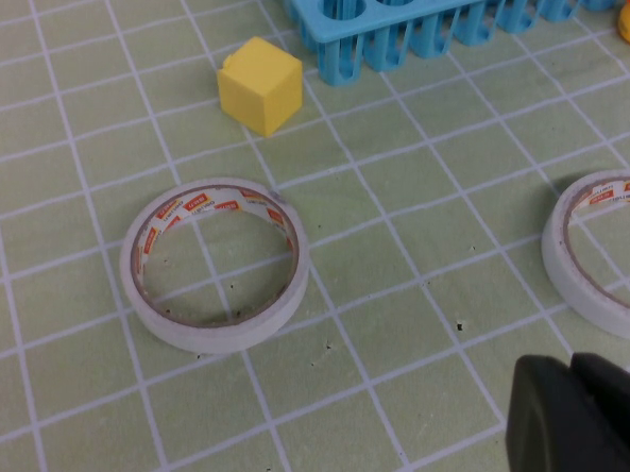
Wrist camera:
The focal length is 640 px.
The point at x=563, y=129 or the point at x=535, y=352: which one is farther away from the camera?
the point at x=563, y=129
The point at x=579, y=2 or the point at x=194, y=284: which one is farther away from the camera?
the point at x=579, y=2
The point at x=410, y=408 or the point at x=480, y=155: which one is farther away from the camera?
the point at x=480, y=155
